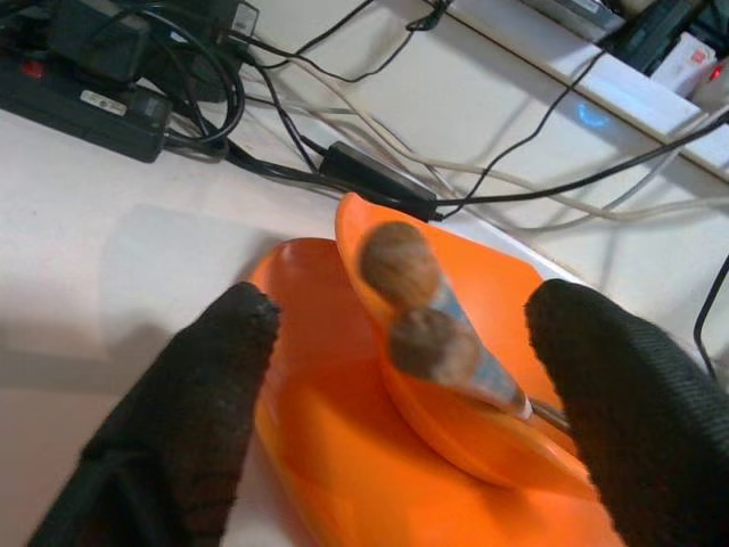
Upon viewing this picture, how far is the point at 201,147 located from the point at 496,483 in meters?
0.300

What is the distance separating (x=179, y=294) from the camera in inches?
8.31

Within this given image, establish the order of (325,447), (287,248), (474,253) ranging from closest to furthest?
1. (325,447)
2. (287,248)
3. (474,253)

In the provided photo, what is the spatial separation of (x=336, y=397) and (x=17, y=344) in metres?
0.113

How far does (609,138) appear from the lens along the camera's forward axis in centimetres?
48.3

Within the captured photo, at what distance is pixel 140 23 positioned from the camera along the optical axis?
0.283m

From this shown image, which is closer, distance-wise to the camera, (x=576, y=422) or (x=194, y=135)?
(x=576, y=422)

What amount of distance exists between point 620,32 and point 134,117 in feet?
1.626

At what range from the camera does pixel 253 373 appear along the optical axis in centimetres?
8.1

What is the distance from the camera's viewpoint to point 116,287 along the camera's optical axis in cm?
19.5

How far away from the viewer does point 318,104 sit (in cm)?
52.9

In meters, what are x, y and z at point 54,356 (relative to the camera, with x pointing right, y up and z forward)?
(-0.105, -0.026, 0.153)

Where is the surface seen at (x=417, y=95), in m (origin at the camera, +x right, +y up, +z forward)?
(0.054, 0.204, 0.513)

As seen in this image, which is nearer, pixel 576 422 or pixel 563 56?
pixel 576 422

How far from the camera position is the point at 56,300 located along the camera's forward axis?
0.173 meters

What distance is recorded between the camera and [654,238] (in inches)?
20.14

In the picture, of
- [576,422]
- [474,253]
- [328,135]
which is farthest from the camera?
[328,135]

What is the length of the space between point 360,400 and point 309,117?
1.377 ft

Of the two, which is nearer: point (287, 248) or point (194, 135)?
point (287, 248)

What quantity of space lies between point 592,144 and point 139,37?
0.432 m

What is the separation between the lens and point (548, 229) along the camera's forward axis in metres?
0.531

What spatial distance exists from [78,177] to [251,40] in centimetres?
31.6

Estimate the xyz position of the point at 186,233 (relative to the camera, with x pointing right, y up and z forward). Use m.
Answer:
(-0.102, 0.025, 0.257)
